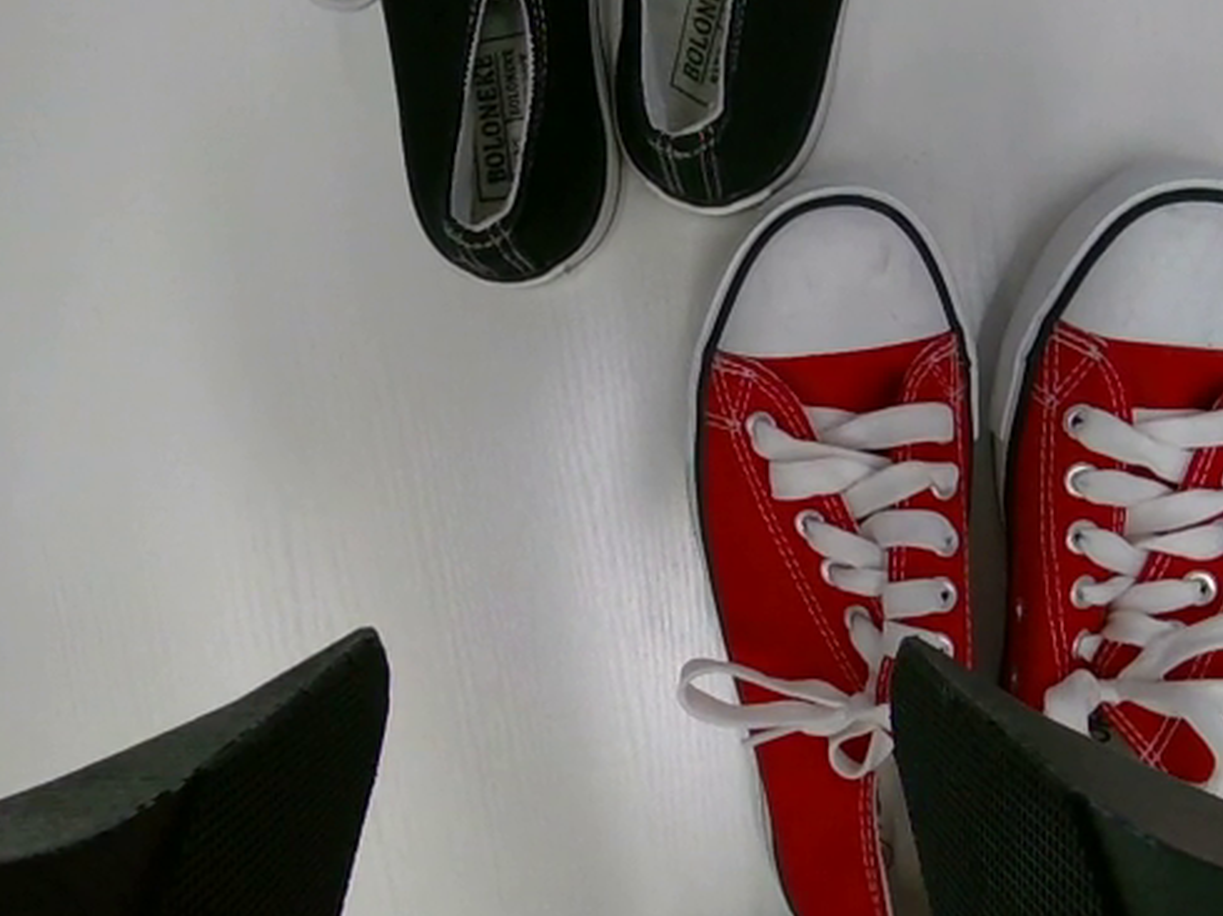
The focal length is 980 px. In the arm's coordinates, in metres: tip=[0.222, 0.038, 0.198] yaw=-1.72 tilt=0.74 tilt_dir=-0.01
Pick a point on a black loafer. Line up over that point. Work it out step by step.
Black loafer: pixel (495, 46)
Going straight down, the gripper lands at: (706, 518)
Offset right in the image ~ -0.057 m
Offset up in the image ~ 0.131 m
Image right, in the arm's axes = (cos(yaw), sin(yaw)) = (cos(-1.72), sin(-1.72)) = (-0.149, -0.989)
Image up, in the arm's axes = (-sin(yaw), cos(yaw)) = (0.989, -0.149)
Move = offset right * image right + offset up * image up = -0.057 * (-0.149, -0.989) + 0.131 * (0.989, -0.149) = (0.138, 0.037) m
New position = tip + move = (0.222, 0.038) + (0.138, 0.037) = (0.360, 0.075) m
Distance to move = sqrt(0.138**2 + 0.037**2) = 0.143 m
Lined up to begin with (within 0.02 m)? 0.143 >= 0.02, so no
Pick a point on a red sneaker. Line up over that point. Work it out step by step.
Red sneaker: pixel (834, 430)
Going straight down, the gripper lands at: (706, 518)
Offset right in the image ~ 0.037 m
Offset up in the image ~ 0.029 m
Image right, in the arm's axes = (cos(yaw), sin(yaw)) = (cos(-1.72), sin(-1.72)) = (-0.149, -0.989)
Image up, in the arm's axes = (-sin(yaw), cos(yaw)) = (0.989, -0.149)
Move = offset right * image right + offset up * image up = 0.037 * (-0.149, -0.989) + 0.029 * (0.989, -0.149) = (0.023, -0.041) m
New position = tip + move = (0.222, 0.038) + (0.023, -0.041) = (0.245, -0.003) m
Distance to move = sqrt(0.023**2 + (-0.041)**2) = 0.047 m
Lined up to begin with (within 0.02 m)? 0.047 >= 0.02, so no
